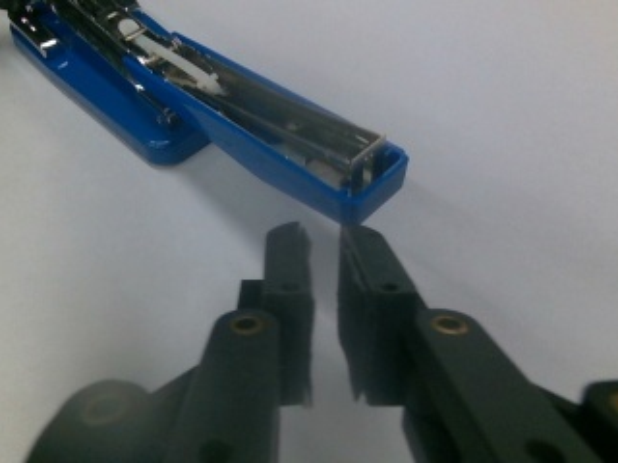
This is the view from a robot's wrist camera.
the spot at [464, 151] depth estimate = 7in
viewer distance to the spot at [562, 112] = 8in
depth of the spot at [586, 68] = 8in
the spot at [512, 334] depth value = 5in
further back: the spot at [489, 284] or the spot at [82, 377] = the spot at [489, 284]
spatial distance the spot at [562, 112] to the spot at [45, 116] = 9in
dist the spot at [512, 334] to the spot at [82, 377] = 5in
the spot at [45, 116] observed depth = 7in
